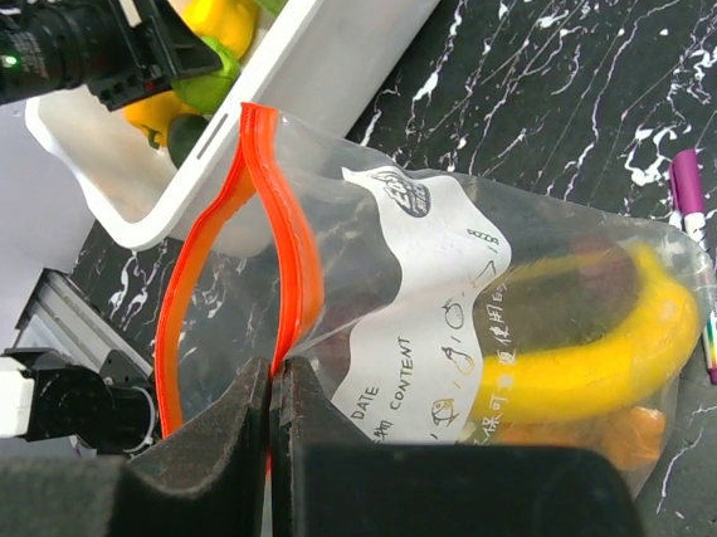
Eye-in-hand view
[request] Which one's closer to my fingers, the banana located at (599, 360) or the purple pen located at (697, 232)?
[reply] the banana
